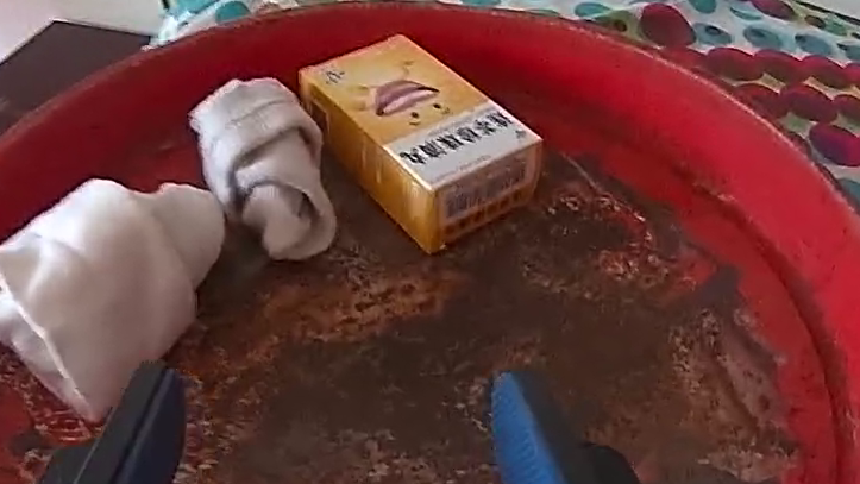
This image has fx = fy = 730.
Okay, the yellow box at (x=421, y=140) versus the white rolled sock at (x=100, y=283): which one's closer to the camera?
The white rolled sock, I think.
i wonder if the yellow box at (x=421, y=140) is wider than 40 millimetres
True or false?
true
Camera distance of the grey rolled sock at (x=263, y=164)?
About 23.7 centimetres from the camera.
